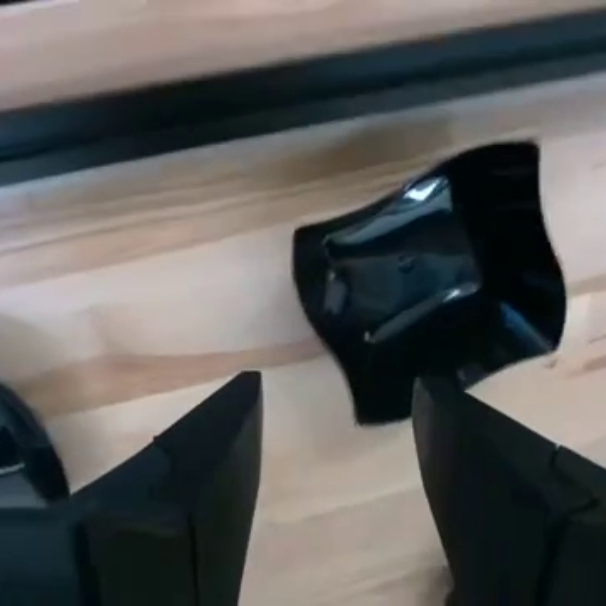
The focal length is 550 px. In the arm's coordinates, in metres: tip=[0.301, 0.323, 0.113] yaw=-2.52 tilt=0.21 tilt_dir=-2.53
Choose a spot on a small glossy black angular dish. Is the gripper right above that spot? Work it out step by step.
Small glossy black angular dish: at (431, 280)
Where the gripper would land: (269, 269)
Offset right in the image ≈ 0.055 m
Offset up in the image ≈ -0.002 m
Image right, in the arm's axes = (cos(yaw), sin(yaw)) = (cos(-2.52), sin(-2.52)) = (-0.813, -0.582)
Image up, in the arm's axes = (-sin(yaw), cos(yaw)) = (0.582, -0.813)
Move = offset right × image right + offset up × image up = 0.055 × (-0.813, -0.582) + (-0.002) × (0.582, -0.813) = (-0.046, -0.030) m
New position = tip + move = (0.301, 0.323) + (-0.046, -0.030) = (0.255, 0.293) m
Length of the move = √((-0.046)² + (-0.030)²) = 0.055 m
Lined up (within 0.02 m)? 0.055 ≥ 0.02, so no
